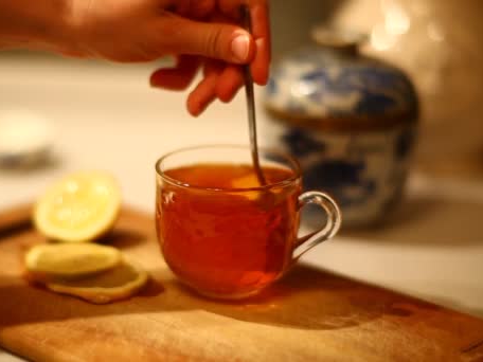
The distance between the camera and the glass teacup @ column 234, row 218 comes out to 26.0 inches.
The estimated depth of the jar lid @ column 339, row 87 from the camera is 31.3 inches.
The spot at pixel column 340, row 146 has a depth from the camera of 31.3 inches.
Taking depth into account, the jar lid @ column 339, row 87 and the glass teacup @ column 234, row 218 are 6.8 inches apart.
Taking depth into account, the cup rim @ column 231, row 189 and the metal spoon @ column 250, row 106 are 2.4 inches apart.
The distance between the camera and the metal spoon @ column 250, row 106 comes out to 27.2 inches.
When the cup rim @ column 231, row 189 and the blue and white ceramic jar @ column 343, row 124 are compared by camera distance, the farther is the blue and white ceramic jar.
